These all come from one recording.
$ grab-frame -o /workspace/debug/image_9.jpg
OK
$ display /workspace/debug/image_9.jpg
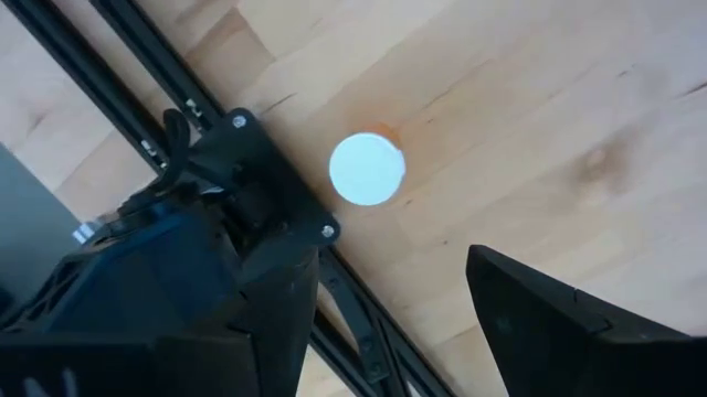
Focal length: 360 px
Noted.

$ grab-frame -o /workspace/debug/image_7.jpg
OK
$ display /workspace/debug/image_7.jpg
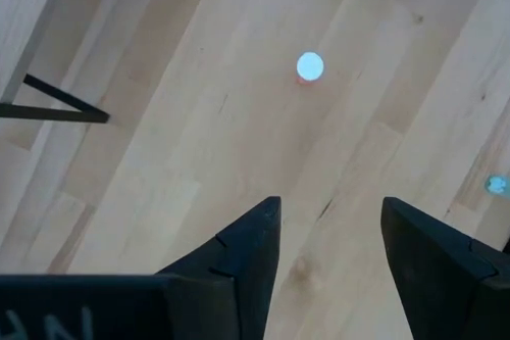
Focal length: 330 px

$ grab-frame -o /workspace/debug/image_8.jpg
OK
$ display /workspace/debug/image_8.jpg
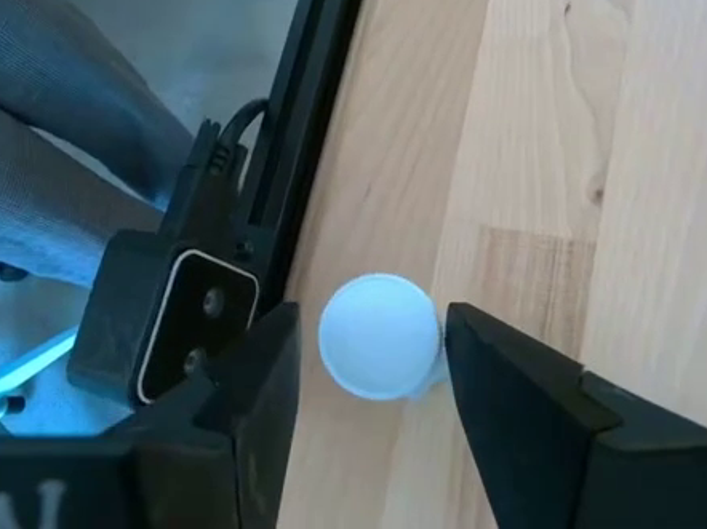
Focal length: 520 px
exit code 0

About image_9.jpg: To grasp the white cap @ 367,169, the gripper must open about 4.8 cm.
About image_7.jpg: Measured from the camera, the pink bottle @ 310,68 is 33.1 cm away.
